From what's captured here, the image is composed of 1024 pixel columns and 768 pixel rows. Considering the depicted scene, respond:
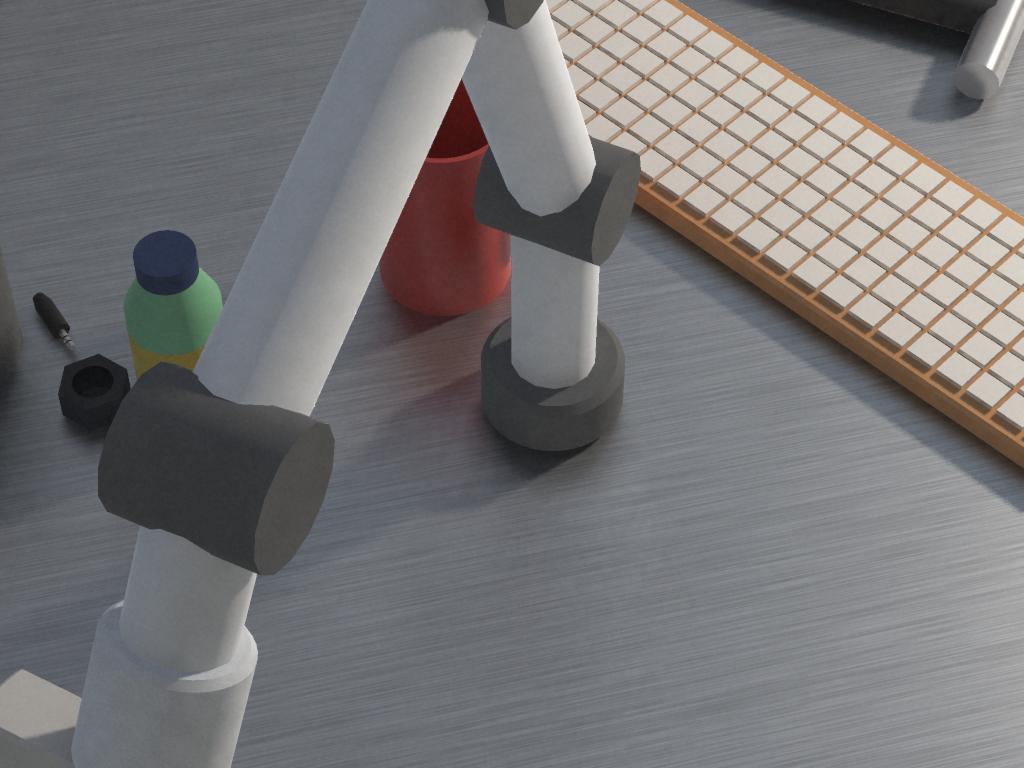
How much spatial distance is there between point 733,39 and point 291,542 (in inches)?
25.63

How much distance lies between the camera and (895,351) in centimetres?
123.2

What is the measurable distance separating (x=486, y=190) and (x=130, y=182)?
30.7cm

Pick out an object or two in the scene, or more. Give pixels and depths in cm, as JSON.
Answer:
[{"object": "plug", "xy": [52, 318], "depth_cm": 125.0}]

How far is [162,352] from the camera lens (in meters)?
1.157

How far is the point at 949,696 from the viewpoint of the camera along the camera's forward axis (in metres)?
1.119

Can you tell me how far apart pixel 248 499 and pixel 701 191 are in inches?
22.52

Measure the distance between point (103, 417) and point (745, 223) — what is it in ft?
1.163

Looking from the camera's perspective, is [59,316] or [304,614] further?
[59,316]

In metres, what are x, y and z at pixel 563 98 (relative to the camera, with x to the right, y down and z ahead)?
(0.021, -0.118, 0.996)

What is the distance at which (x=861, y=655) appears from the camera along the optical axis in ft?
3.717

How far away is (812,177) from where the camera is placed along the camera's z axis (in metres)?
1.306

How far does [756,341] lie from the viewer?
1.255 metres

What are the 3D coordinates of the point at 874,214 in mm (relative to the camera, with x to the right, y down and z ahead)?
(194, -91, 1289)

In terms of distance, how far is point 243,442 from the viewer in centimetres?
78.3

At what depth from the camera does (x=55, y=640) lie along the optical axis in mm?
1137

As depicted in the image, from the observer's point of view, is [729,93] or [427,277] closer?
[427,277]

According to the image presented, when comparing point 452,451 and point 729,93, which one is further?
point 729,93
